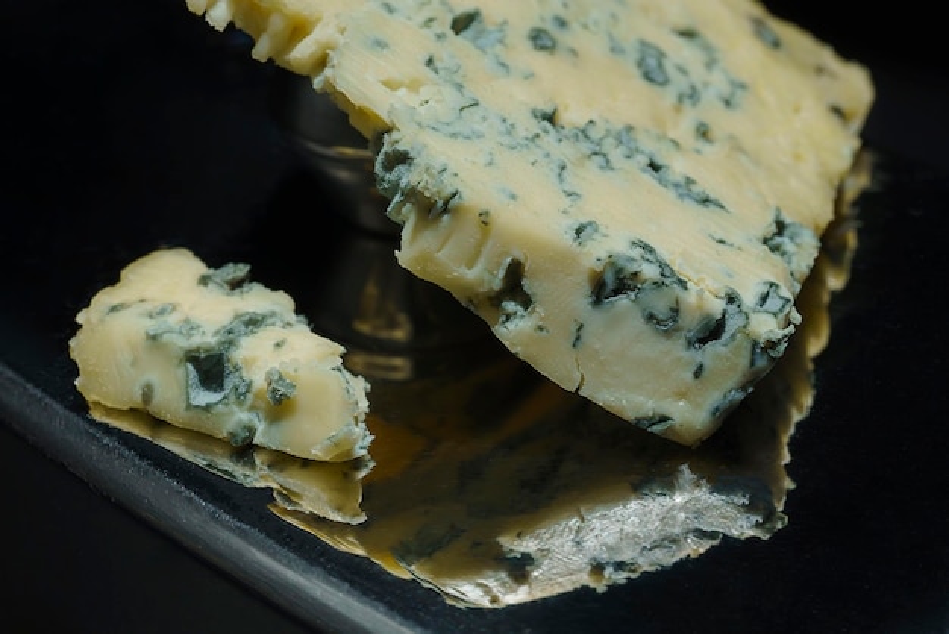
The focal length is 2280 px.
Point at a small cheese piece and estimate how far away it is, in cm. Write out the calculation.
Location: (219, 358)
Opposite edges: (88, 307), (364, 419)
Size in the image = sqrt((364 - 88)^2 + (419 - 307)^2) = 298 px
Real size ≈ 4.2 cm
Depth = focal length * real size / size in the image = 2280 * 4.2 / 298 = 32.1 cm
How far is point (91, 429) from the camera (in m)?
0.320
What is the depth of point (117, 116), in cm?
41.5
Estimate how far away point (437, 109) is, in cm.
33.4
